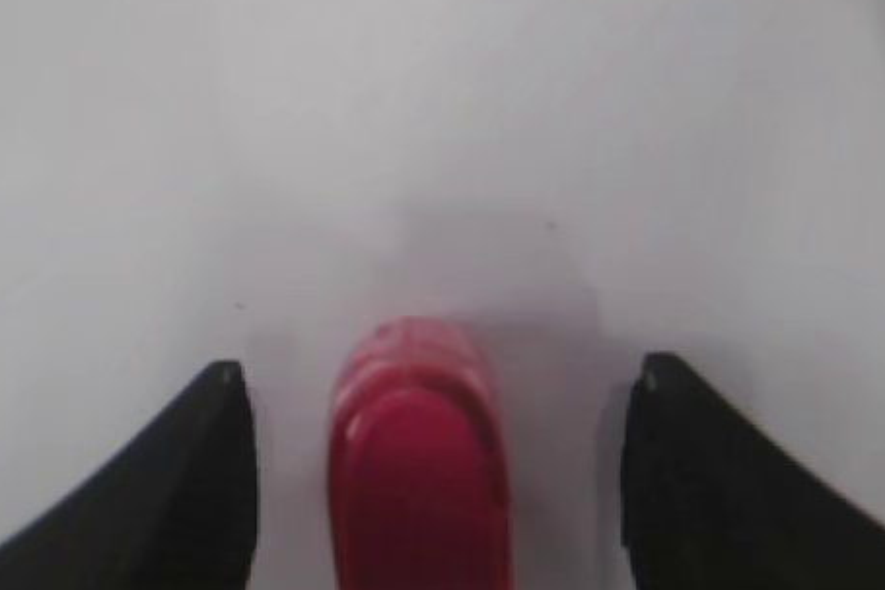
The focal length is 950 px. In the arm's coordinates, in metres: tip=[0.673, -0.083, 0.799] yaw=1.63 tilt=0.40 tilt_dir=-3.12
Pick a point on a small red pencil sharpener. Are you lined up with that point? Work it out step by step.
Small red pencil sharpener: at (417, 456)
Spot straight below the gripper: (436, 385)
Offset right in the picture ≈ -0.003 m
Offset up in the picture ≈ -0.003 m
Picture right, in the arm's axes = (cos(yaw), sin(yaw)) = (cos(1.63), sin(1.63)) = (-0.059, 0.998)
Picture up, in the arm's axes = (-sin(yaw), cos(yaw)) = (-0.998, -0.059)
Move = offset right × picture right + offset up × picture up = -0.003 × (-0.059, 0.998) + (-0.003) × (-0.998, -0.059) = (0.003, -0.003) m
Goal = tip + move = (0.673, -0.083) + (0.003, -0.003) = (0.676, -0.086) m
Length of the move = √(0.003² + (-0.003)²) = 0.004 m
Lined up (within 0.02 m)? 0.004 < 0.02, so yes
